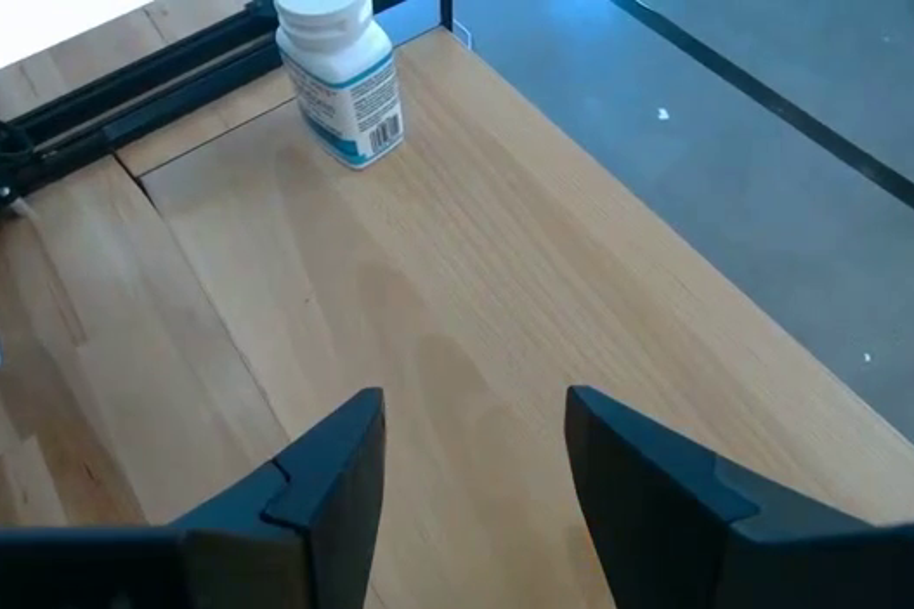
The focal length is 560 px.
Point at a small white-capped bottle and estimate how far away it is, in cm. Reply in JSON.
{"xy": [333, 42], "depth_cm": 23.8}
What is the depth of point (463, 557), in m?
0.20
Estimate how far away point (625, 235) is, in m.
0.27
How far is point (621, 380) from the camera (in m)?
0.23
